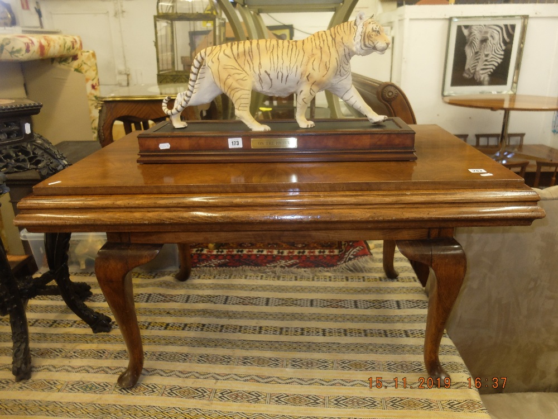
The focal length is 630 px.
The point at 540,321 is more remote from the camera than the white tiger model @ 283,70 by 1 ft.
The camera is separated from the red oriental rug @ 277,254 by 7 ft.
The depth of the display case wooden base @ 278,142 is 5 ft.
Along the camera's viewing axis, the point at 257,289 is 6 ft out.
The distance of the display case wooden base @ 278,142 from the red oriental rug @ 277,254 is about 3 ft.
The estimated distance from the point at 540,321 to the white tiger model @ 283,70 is 3 ft.
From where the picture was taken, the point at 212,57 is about 5 ft away.
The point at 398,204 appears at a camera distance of 4 ft.
